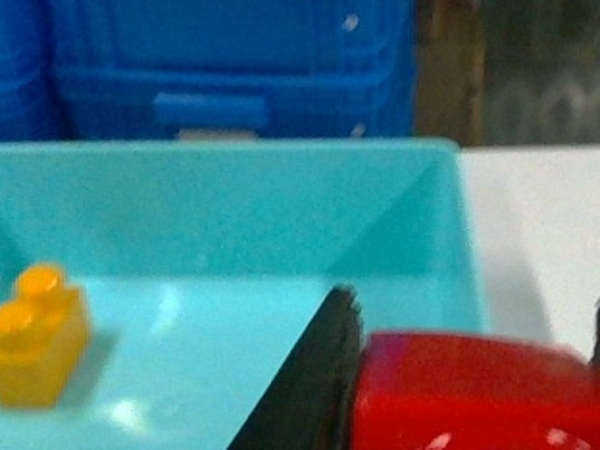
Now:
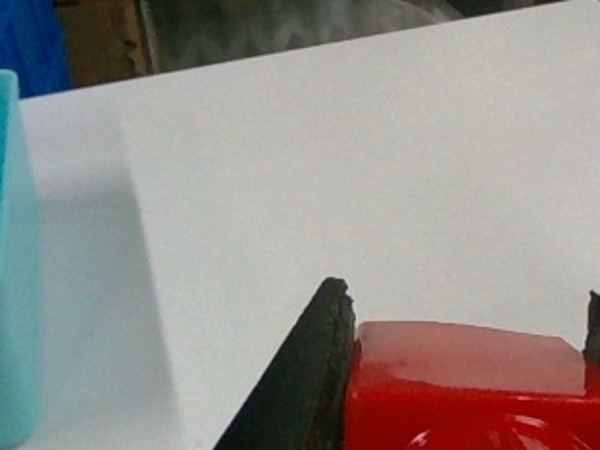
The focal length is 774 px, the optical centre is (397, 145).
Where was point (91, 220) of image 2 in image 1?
[497, 314]
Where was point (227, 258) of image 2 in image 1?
out of view
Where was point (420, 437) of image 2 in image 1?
moved
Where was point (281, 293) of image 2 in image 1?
out of view
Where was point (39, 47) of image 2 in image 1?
[404, 87]
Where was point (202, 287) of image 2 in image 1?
out of view
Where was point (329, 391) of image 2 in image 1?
on the gripper
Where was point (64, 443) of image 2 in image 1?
out of view
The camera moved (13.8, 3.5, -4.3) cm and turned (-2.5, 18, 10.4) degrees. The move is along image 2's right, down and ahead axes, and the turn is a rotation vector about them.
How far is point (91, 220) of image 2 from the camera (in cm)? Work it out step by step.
Match in image 1: (497, 314)
Lens distortion: small
With the camera's turn undone = (497, 314) rotated by (2.5, -18, -10.4) degrees = (279, 281)
Shift in x = 279 − 91 = 188 px
Pixels from centre = 279 − 397 = -118 px
Depth = (focal length × move right − pixels from centre × move ahead) ÷ shift = (774 × 13.8 − (-118) × (-4.3)) ÷ 188 = (10681.2 − 507.4) ÷ 188 = 10173.8 ÷ 188 = 54.1 cm
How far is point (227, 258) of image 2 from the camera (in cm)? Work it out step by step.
Match in image 1: out of view, so can't triangulate
Depth by eye ≈ 50.4 cm
